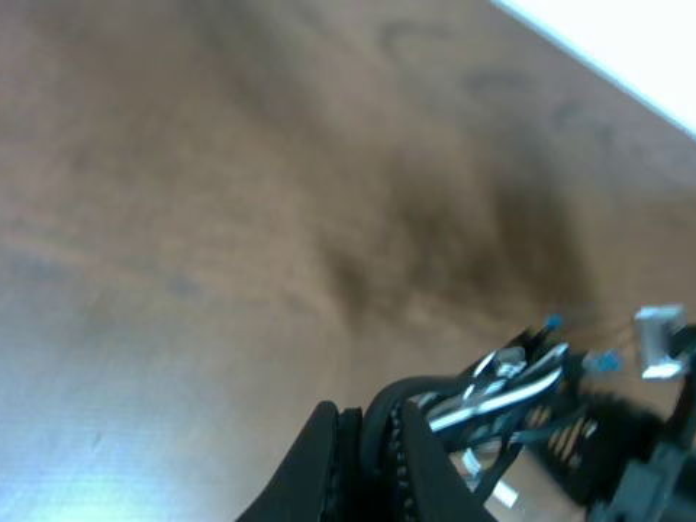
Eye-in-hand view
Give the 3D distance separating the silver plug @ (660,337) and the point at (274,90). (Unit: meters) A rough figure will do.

0.31 m

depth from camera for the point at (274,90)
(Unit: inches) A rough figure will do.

14 in

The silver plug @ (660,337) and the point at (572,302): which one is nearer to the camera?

the silver plug @ (660,337)

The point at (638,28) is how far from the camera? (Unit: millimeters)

505 mm

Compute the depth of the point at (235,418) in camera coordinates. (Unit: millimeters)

342 mm

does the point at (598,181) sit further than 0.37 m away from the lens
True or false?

true

